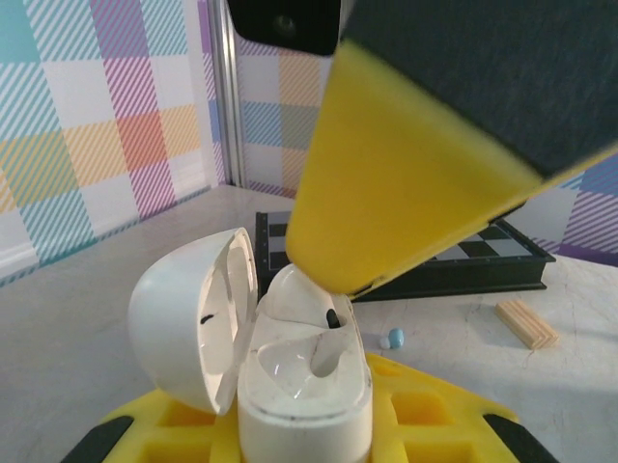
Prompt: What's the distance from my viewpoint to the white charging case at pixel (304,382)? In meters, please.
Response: approx. 0.057 m

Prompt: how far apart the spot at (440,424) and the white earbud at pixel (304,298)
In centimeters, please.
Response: approx. 3.2 cm

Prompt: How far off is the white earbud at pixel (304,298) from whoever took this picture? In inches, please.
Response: approx. 3.0 in

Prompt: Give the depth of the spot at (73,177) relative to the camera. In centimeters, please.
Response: approx. 56.1 cm

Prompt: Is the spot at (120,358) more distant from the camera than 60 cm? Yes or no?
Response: no

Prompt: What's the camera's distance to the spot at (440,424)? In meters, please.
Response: approx. 0.063 m

